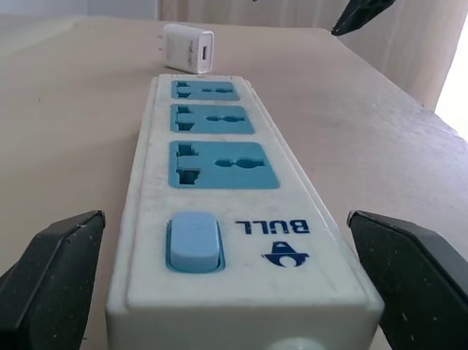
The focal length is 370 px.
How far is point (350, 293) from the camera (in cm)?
7.4
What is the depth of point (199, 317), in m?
0.075
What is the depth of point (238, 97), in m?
0.183
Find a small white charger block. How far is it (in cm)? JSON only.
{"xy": [190, 48], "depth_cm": 32.9}
